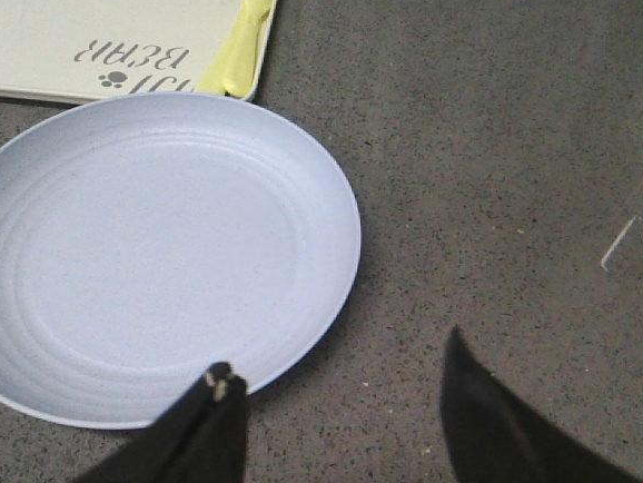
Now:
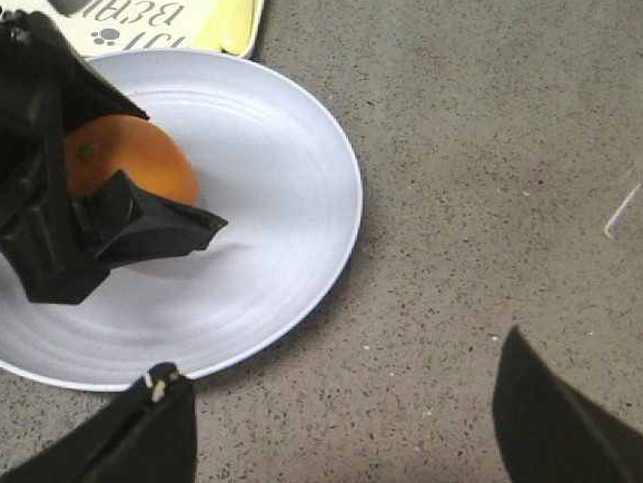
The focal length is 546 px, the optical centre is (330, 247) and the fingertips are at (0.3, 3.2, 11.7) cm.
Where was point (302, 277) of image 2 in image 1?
[302, 314]
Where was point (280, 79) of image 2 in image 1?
[280, 121]
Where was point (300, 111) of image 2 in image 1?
[300, 152]
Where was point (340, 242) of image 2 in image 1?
[340, 279]
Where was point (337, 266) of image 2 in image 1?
[337, 303]
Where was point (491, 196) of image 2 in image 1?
[486, 234]
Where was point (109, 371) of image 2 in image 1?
[112, 408]
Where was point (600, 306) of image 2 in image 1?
[595, 343]
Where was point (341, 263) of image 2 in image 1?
[341, 300]
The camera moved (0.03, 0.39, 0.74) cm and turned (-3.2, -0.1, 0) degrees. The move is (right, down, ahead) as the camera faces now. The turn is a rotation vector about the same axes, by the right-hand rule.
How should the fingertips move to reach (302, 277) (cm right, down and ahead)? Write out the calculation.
Match in image 1: (302, 314)
Lens distortion: small
Corrected for the turn = (302, 314) rotated by (3.2, 0.1, 0) degrees = (303, 283)
Parallax in y = 283 - 277 = 6 px, too small to triangulate
Depth by eye ~ 28.8 cm
Right of the camera = (x - centre x) * depth / focal length = (302 - 330) * 28.8 / 546 = -1.5 cm
Down from the camera = (y - centre y) * depth / focal length = (277 - 247) * 28.8 / 546 = 1.6 cm
Offset = (right, down, depth) - fingertips = (-1.5, 1.6, 28.8) - (0.3, 3.2, 11.7) = (-1.8, -1.6, 17.1) cm
Would closing now pinch that exact spot? no
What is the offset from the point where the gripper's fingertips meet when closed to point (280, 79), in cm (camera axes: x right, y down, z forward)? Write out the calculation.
Match in image 1: (280, 121)
Lens distortion: small
Corrected for the turn = (280, 121) rotated by (3.2, 0.1, 0) degrees = (280, 88)
Parallax in y = 88 - 79 = 9 px, too small to triangulate
Depth by eye ~ 34.1 cm
Right of the camera = (x - centre x) * depth / focal length = (280 - 330) * 34.1 / 546 = -3.1 cm
Down from the camera = (y - centre y) * depth / focal length = (79 - 247) * 34.1 / 546 = -10.5 cm
Offset = (right, down, depth) - fingertips = (-3.1, -10.5, 34.1) - (0.3, 3.2, 11.7) = (-3.4, -13.7, 22.4) cm
Would closing now pinch that exact spot? no
